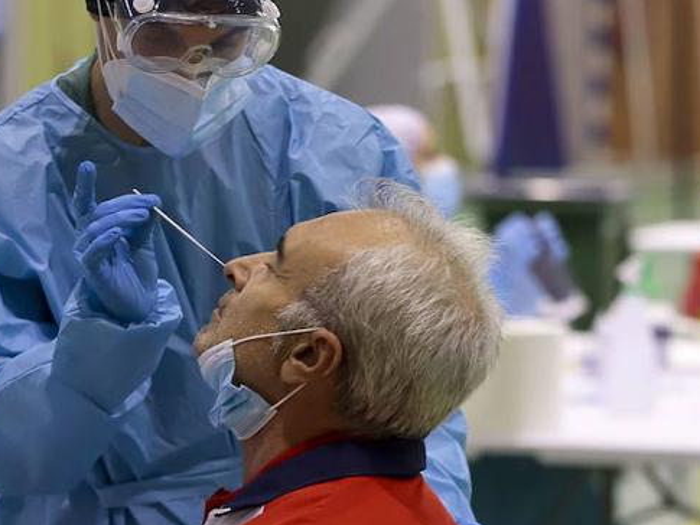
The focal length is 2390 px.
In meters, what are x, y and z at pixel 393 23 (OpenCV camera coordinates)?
(0.36, -2.00, 20.01)

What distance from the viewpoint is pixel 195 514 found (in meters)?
2.38

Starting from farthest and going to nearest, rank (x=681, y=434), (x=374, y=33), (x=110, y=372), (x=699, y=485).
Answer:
(x=374, y=33) → (x=699, y=485) → (x=681, y=434) → (x=110, y=372)

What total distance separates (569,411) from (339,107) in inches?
83.3

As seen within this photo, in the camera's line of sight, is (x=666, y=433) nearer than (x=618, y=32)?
Yes

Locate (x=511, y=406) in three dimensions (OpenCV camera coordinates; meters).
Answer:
(0.28, 0.25, 4.13)

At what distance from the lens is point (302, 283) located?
82.0 inches

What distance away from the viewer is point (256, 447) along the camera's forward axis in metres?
2.12

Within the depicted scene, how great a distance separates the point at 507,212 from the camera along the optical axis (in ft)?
21.9

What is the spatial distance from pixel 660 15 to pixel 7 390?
20.4 metres

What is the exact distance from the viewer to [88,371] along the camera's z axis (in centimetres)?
208

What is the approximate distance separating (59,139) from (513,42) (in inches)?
482

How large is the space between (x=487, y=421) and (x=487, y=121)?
13699 millimetres

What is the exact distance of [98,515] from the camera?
2.36 metres

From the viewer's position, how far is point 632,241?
712 cm

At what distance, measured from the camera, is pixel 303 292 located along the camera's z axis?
208cm

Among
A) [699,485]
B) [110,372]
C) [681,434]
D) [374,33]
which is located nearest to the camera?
[110,372]

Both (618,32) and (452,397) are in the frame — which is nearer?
(452,397)

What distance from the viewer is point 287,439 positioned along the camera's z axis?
208 cm

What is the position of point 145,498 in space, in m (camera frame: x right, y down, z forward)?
(-0.20, 0.23, 2.36)

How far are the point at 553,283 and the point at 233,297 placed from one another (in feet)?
9.53

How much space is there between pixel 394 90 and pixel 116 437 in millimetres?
17960

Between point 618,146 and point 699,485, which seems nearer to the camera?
point 699,485
